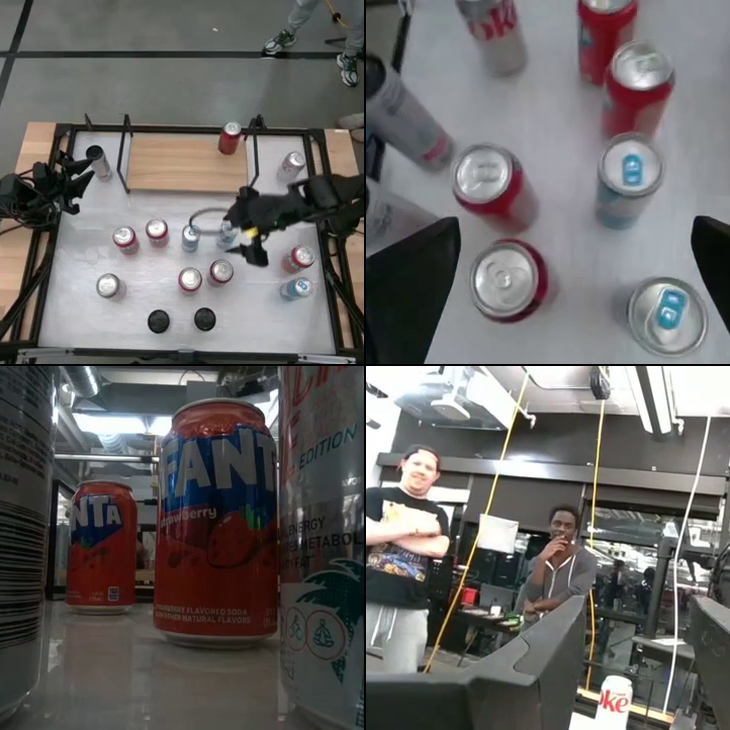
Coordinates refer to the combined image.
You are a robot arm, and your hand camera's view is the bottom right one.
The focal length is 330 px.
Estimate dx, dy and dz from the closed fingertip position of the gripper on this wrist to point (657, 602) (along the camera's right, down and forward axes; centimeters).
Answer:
(42.0, 20.3, 118.4)

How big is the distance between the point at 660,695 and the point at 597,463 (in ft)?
9.47

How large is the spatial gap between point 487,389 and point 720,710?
4397 mm

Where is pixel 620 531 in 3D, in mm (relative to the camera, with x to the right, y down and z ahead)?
(803, -184, 3554)

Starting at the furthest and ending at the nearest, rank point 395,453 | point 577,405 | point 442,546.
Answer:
point 395,453 > point 577,405 > point 442,546

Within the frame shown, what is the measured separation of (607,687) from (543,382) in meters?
3.75

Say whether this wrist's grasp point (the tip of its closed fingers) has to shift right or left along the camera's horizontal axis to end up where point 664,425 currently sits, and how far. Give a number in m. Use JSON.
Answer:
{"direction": "right", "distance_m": 1.108}

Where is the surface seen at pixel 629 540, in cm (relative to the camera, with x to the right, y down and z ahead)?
(89.2, -8.3, 349.3)

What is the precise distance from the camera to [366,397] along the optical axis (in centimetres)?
452.3

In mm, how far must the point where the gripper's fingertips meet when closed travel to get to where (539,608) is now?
1836

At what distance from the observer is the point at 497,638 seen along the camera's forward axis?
150.40 inches

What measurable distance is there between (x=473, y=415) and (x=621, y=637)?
10.435ft

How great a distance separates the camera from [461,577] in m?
2.70

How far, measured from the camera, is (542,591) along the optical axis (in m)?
1.96

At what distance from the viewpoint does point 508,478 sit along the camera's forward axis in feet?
13.47

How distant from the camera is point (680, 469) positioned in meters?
3.15

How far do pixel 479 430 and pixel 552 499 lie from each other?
150.8 centimetres

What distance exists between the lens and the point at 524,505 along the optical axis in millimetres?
3927

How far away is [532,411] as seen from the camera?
167.93 inches

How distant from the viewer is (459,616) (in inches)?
103.39

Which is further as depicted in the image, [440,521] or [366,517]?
[440,521]

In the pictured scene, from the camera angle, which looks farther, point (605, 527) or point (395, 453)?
point (395, 453)

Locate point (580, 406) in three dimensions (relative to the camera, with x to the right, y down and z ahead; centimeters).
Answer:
(38.6, -167.5, 389.1)

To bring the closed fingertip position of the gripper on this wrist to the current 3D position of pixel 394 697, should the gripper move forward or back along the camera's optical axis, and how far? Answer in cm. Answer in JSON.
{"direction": "back", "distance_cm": 6.6}

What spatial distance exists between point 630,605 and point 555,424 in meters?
2.30

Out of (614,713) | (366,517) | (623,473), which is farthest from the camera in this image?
(623,473)
